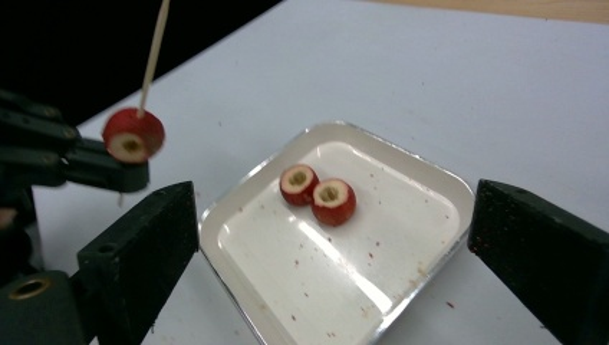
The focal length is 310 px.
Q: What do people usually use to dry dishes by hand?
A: A dish towel
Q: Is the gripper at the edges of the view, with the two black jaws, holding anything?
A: No, there is nothing held between the two black jaws.
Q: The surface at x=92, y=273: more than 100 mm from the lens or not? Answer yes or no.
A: no
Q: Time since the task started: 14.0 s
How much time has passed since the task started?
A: 14.0 s have passed since the task started.
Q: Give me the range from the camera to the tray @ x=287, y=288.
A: The depth is 195 mm.
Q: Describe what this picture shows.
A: A shallow white tray holding two small red, round pieces sits on a pale table, while another red piece with a thin wooden stick in it is held by a dark gripper on the left.
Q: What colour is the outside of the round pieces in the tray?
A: The round pieces are red on the outside.
